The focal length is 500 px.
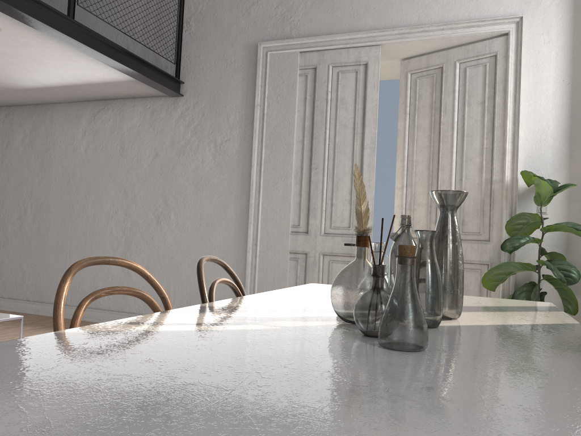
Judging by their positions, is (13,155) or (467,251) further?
(13,155)

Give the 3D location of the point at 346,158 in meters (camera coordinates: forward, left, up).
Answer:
(4.66, -0.52, 0.59)

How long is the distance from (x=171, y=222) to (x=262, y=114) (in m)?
1.47

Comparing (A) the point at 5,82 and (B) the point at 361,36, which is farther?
(A) the point at 5,82

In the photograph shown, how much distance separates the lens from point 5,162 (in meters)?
6.13

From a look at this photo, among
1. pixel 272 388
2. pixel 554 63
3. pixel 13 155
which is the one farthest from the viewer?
pixel 13 155

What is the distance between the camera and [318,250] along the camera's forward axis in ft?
15.4

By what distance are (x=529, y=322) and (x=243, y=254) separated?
3.62 metres

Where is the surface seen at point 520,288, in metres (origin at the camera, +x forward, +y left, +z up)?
(3.62, -1.65, -0.48)

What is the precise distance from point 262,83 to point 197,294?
2.21m

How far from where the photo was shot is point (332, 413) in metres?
0.61

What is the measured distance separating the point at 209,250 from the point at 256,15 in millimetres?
2399

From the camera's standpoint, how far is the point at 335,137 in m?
4.70

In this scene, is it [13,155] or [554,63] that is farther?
[13,155]

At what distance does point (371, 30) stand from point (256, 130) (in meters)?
1.40

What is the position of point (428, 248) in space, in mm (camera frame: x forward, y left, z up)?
(1327, -364, -69)

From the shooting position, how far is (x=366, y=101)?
15.1ft

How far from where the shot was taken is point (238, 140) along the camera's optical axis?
16.5 feet

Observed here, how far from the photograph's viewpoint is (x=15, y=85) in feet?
17.2

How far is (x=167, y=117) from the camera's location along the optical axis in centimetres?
534

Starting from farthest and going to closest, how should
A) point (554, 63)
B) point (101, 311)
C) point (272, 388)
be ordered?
1. point (101, 311)
2. point (554, 63)
3. point (272, 388)

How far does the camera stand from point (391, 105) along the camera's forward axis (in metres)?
43.3

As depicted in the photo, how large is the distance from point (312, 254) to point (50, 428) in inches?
166
